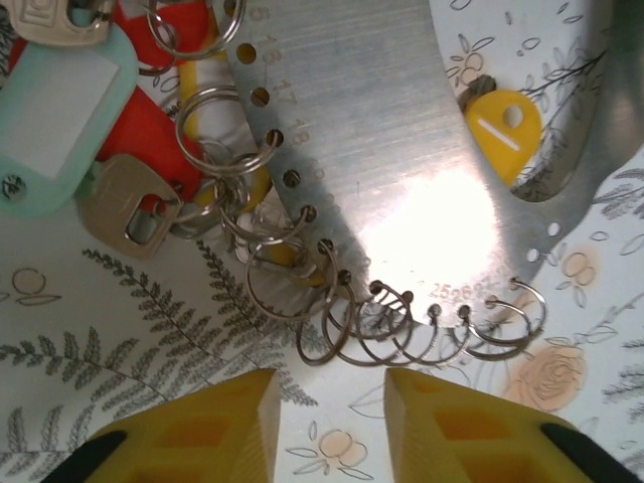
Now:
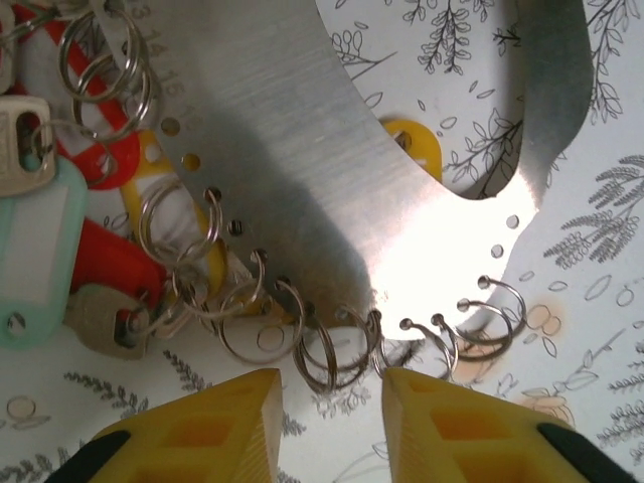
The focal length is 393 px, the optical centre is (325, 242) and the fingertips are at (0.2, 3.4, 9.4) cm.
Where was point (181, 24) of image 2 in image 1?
out of view
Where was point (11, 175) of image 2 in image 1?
[54, 22]
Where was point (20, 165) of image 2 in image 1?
[67, 16]
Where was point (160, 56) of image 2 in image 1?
out of view
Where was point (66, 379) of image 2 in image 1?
[85, 256]
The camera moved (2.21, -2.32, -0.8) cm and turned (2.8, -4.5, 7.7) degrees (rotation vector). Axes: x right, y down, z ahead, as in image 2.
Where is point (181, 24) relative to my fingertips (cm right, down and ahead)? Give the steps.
Match in image 1: out of view, so can't triangulate
Depth by eye ≈ 9.4 cm
Right of the camera = (x - centre x) × depth / focal length = (181 - 325) × 9.4 / 393 = -3.4 cm
Down from the camera = (y - centre y) × depth / focal length = (24 - 242) × 9.4 / 393 = -5.2 cm
Offset = (right, down, depth) - fingertips = (-3.4, -5.2, 9.4) - (0.2, 3.4, 9.4) = (-3.6, -8.6, 0.0) cm
Would the fingertips close on that exact spot? no
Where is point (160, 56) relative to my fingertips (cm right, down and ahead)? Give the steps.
Match in image 1: out of view, so can't triangulate
Depth by eye ≈ 9.4 cm
Right of the camera = (x - centre x) × depth / focal length = (160 - 325) × 9.4 / 393 = -3.9 cm
Down from the camera = (y - centre y) × depth / focal length = (56 - 242) × 9.4 / 393 = -4.4 cm
Offset = (right, down, depth) - fingertips = (-3.9, -4.4, 9.4) - (0.2, 3.4, 9.4) = (-4.1, -7.8, 0.0) cm
Would the fingertips close on that exact spot? no
